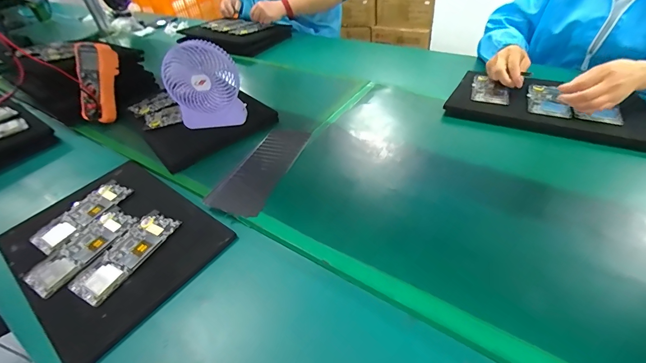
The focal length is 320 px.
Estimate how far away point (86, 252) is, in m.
0.50
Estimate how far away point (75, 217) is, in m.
0.55
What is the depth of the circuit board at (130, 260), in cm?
48.9
